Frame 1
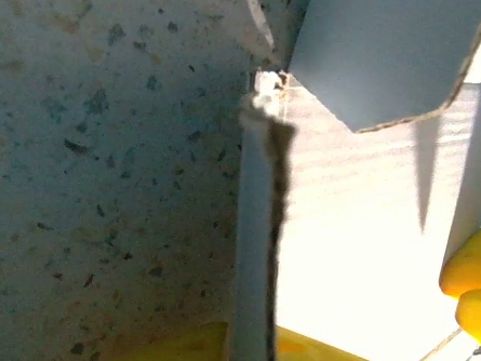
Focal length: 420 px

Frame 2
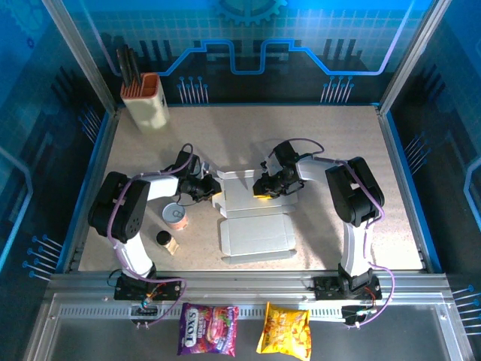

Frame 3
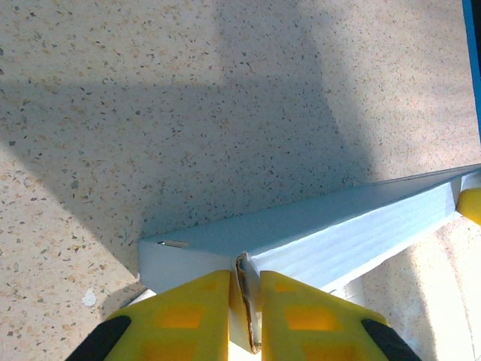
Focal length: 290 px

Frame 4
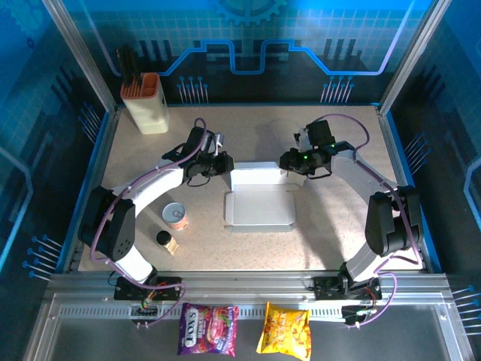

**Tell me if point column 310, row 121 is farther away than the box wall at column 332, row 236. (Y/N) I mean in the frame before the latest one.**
Y

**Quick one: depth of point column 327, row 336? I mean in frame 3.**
0.057 m

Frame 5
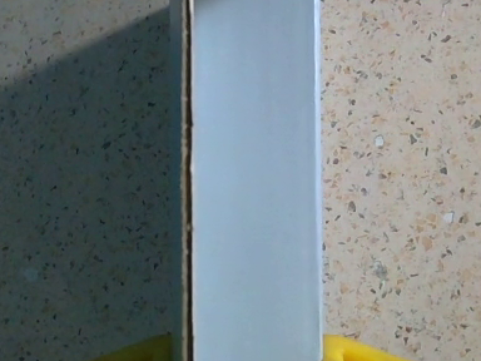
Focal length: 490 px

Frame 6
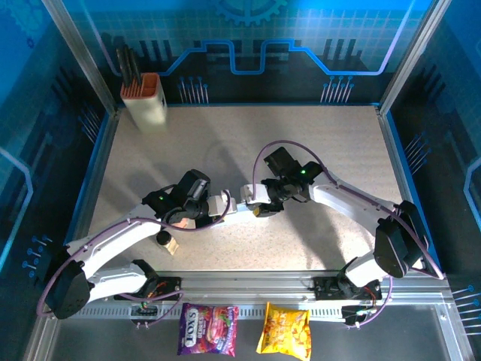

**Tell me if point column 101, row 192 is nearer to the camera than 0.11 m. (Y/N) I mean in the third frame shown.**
N

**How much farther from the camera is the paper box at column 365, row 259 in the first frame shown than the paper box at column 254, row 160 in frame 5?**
0.061 m

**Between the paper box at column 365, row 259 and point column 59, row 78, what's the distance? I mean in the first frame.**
0.108 m

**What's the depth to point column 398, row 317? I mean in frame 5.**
0.195 m

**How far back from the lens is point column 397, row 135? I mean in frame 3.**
0.378 m

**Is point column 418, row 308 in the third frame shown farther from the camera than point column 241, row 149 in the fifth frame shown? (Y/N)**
Y

